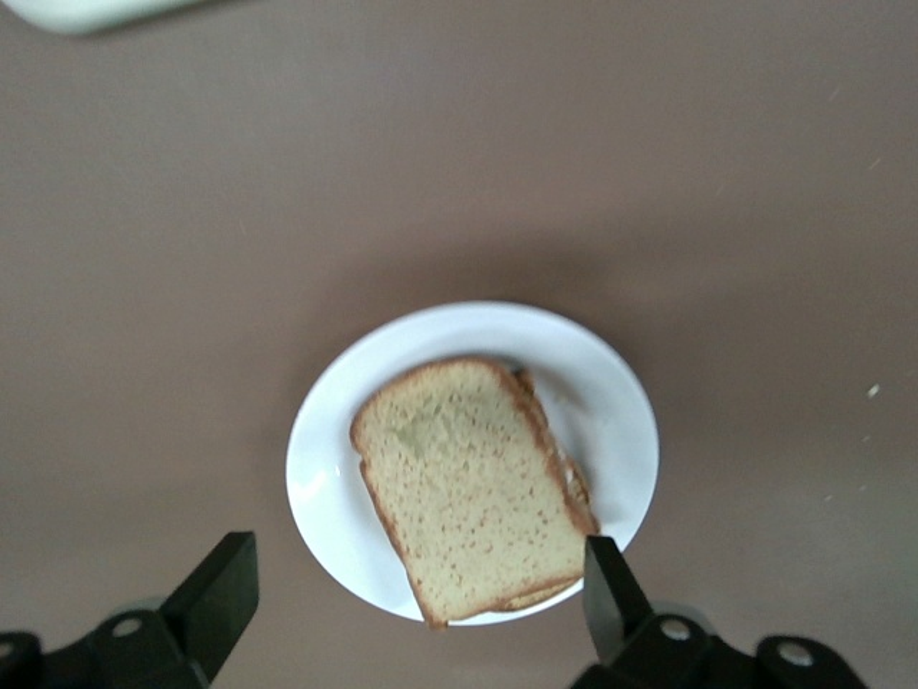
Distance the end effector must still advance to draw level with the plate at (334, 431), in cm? approximately 16.4cm
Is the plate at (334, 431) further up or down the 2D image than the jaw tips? up
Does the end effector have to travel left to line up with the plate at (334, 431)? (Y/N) Y
